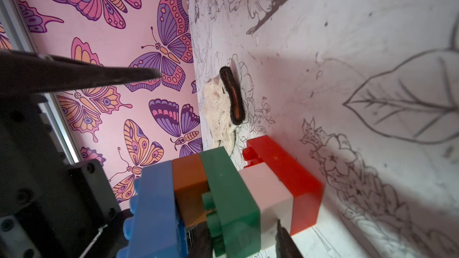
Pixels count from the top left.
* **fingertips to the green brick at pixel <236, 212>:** 0.02 metres.
